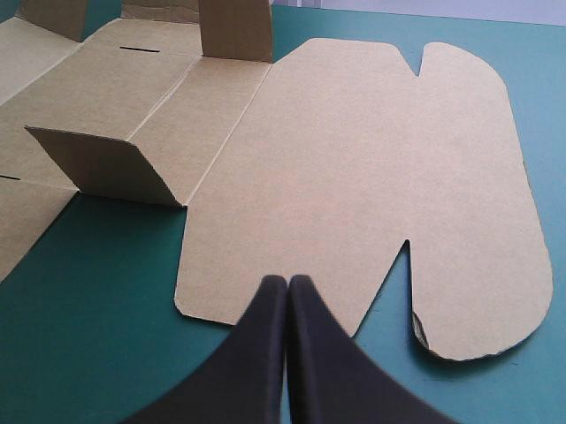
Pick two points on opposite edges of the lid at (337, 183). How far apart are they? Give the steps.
Actual span: about 27.6 cm
Edge pixels: (213, 164), (536, 214)
Apparent span = sqrt((536 - 213)^2 + (214 - 164)^2) = 327 px
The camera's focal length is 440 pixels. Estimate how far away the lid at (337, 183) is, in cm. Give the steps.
Depth = focal length * actual span / apparent span = 440 * 27.6 / 327 = 37.1 cm
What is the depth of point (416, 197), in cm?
37.4
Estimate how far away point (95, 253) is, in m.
0.332
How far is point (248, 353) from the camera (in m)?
0.080
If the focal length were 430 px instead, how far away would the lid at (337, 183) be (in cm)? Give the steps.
Depth = focal length * actual span / apparent span = 430 * 27.6 / 327 = 36.3 cm
